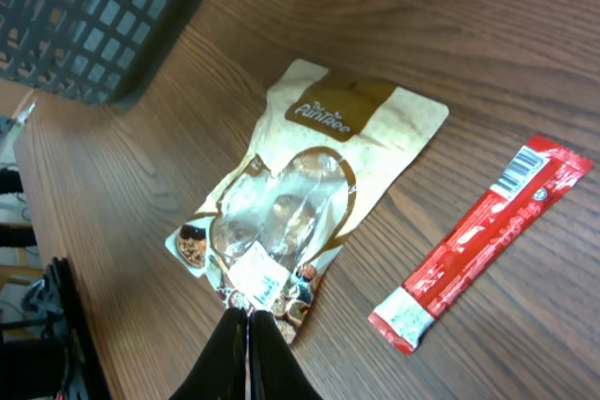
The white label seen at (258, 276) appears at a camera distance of two hundred ninety-three millimetres.
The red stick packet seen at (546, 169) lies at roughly two hundred eighteen millimetres from the camera.
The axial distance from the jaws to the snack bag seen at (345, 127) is two hundred ten millimetres.
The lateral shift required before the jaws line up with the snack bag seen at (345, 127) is seventy-one millimetres to the right.
